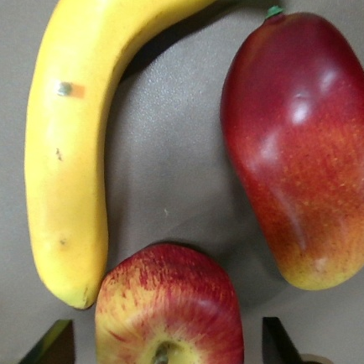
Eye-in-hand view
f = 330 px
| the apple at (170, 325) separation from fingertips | 3.8 cm |
